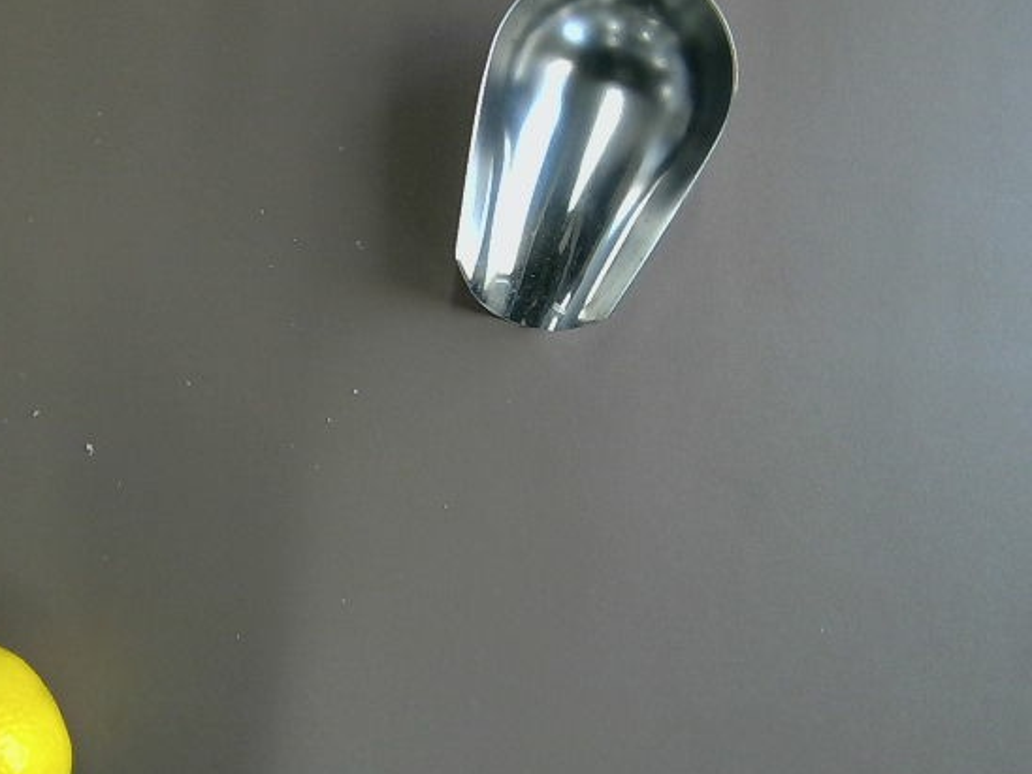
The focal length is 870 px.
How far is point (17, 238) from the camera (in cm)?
37.1
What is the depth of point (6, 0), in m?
0.38
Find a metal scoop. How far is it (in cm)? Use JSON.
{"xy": [607, 89], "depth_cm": 36.4}
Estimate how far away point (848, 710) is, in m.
0.36
